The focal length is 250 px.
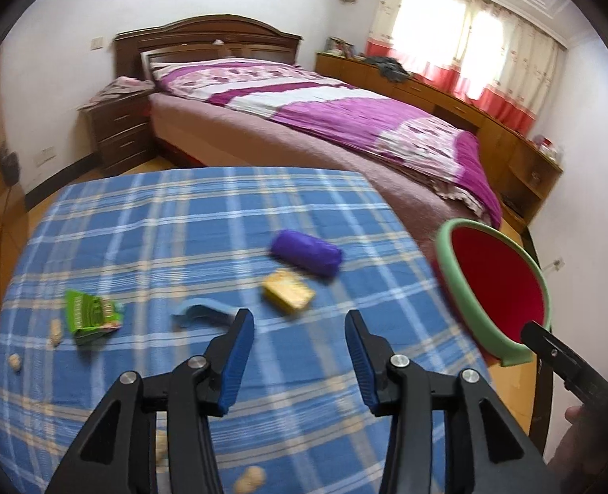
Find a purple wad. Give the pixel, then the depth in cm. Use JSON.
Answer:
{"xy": [306, 258], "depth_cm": 24.3}

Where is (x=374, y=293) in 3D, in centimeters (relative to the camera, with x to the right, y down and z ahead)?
(7.4, 4.8, 24.6)

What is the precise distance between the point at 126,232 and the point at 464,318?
408 mm

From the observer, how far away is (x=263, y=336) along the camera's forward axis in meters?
0.192

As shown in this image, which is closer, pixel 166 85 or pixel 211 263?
pixel 211 263

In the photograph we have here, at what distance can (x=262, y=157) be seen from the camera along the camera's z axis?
87.0cm

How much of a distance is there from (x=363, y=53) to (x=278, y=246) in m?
3.595

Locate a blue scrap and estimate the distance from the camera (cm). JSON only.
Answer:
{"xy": [202, 312], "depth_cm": 18.8}

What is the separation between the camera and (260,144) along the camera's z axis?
84.7 cm

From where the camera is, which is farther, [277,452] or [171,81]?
[171,81]

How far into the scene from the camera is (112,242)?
224mm

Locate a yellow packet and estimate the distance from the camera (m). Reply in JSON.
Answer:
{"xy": [288, 295], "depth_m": 0.207}

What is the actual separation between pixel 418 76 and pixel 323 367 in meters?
3.508

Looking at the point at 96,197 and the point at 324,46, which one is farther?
the point at 324,46

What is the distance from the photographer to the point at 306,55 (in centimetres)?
248.8

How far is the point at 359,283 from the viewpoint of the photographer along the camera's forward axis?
252mm

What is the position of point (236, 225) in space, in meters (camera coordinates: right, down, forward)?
(-0.079, -0.026, 0.281)

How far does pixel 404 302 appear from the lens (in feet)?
0.800

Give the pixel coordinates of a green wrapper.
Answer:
(91,316)

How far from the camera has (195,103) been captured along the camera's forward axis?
1.018 metres

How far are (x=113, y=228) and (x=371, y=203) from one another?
1.221 feet
